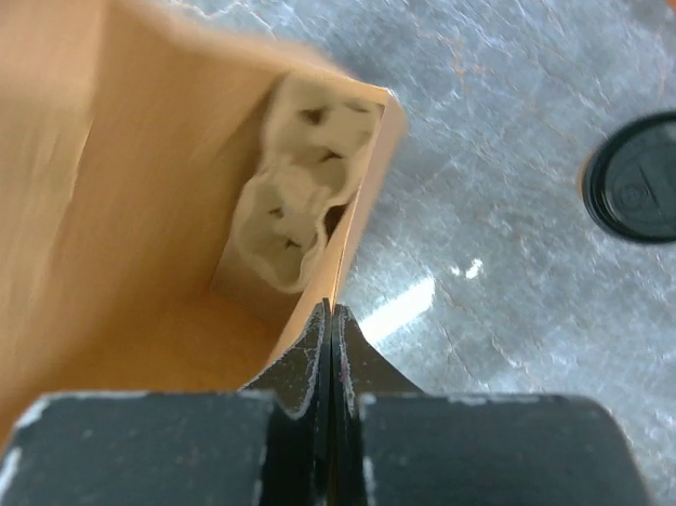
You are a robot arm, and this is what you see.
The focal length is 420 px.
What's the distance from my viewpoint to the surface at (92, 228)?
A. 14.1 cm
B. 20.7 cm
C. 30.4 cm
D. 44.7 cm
B. 20.7 cm
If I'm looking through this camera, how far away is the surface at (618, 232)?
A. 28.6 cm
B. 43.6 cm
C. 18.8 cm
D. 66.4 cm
A. 28.6 cm
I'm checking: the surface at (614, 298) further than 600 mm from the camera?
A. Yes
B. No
B. No
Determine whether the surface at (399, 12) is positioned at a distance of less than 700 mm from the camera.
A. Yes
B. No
A. Yes
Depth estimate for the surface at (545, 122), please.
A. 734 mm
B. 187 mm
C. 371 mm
C. 371 mm
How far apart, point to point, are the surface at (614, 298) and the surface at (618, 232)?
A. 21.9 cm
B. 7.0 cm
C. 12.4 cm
C. 12.4 cm
